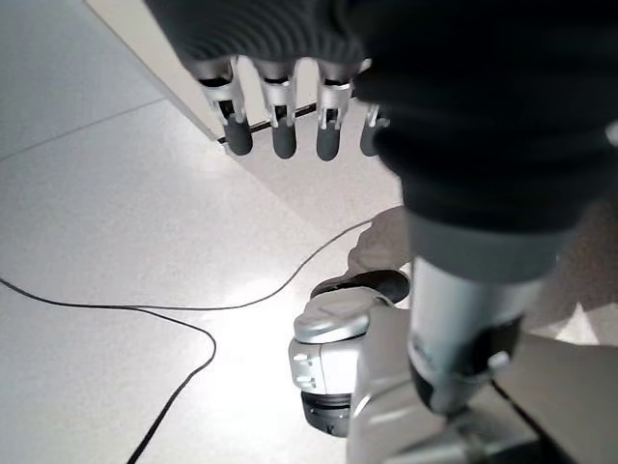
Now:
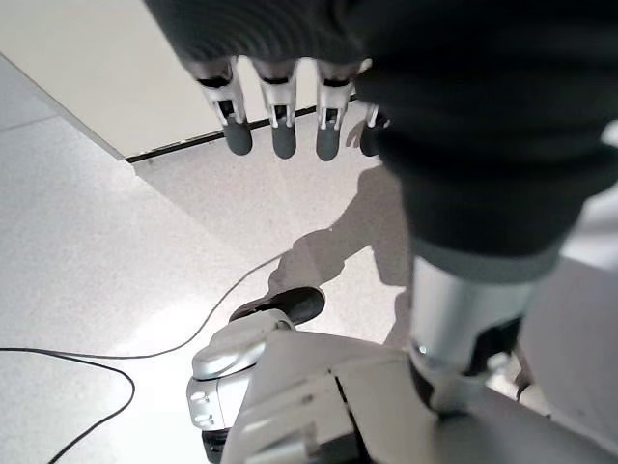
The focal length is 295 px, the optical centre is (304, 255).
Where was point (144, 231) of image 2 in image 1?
[234, 208]
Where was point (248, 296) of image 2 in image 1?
[326, 270]
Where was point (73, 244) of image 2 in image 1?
[175, 218]
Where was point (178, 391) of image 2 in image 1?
[263, 357]
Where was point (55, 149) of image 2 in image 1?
[158, 131]
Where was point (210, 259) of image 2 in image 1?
[293, 236]
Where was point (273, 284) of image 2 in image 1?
[354, 263]
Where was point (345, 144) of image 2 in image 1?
hidden
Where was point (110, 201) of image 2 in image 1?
[205, 180]
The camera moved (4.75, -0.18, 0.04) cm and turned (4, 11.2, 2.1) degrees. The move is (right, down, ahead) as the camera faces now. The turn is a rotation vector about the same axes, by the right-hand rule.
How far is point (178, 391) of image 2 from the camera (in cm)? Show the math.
Same point in image 1: (263, 357)
Lens distortion: small
With the camera's turn undone = (263, 357) rotated by (-4, -11.2, -2.1) degrees = (204, 389)
Shift in x = 204 - 178 = 26 px
Pixels from centre = 204 - 304 = -100 px
Depth = (focal length · move right - pixels from centre · move ahead) / shift = (295 · 4.75 - (-100) · 0.04) / 26 = (1401.25 - (-4)) / 26 = 1405.25 / 26 = 54.0 cm
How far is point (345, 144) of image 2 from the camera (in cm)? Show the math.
Same point in image 1: hidden, so can't triangulate
Estimated depth ≈ 68.1 cm
